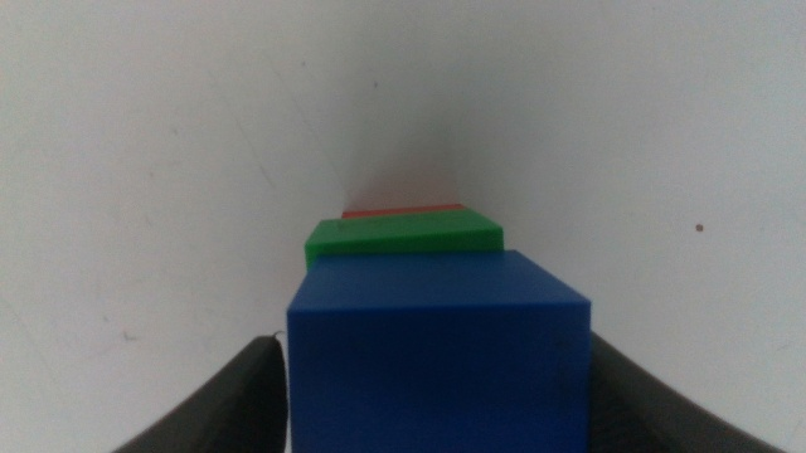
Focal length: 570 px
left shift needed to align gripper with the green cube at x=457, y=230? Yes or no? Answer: no
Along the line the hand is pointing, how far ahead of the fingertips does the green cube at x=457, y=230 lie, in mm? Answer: 60
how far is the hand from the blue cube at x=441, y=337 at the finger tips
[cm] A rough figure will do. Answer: 2
